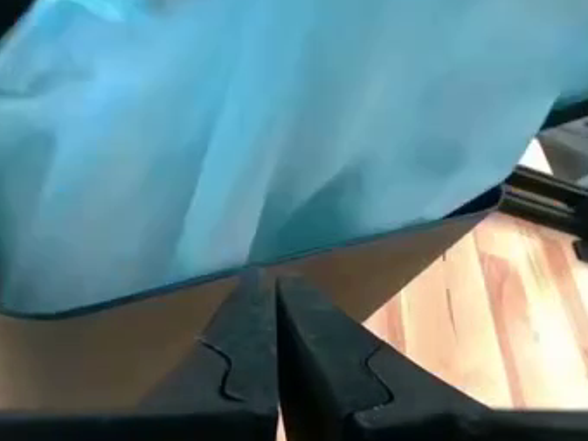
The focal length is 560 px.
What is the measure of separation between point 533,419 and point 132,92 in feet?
0.465

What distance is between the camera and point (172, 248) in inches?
6.57

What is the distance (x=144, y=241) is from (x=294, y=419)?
96 millimetres

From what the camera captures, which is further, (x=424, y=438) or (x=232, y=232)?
(x=232, y=232)

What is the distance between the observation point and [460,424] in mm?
41

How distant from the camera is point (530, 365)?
49.3 centimetres

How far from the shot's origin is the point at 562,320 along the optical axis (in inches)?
21.61

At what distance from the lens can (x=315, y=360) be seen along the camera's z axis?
73mm

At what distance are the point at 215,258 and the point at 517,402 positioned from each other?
1.241 feet

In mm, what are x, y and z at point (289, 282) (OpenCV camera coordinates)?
(-1, 11, 101)

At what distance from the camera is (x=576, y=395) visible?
0.489 m

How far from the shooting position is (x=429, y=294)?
508mm

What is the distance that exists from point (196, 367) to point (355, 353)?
2.1 centimetres

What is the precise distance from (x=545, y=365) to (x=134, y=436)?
0.526m

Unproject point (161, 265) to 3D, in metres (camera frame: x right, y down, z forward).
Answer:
(-0.041, 0.014, 0.169)

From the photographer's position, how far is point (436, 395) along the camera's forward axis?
0.064 meters

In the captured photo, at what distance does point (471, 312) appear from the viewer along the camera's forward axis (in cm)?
51.2

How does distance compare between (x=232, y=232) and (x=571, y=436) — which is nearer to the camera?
(x=571, y=436)

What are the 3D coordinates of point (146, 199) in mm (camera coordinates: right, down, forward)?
(-44, -6, 162)
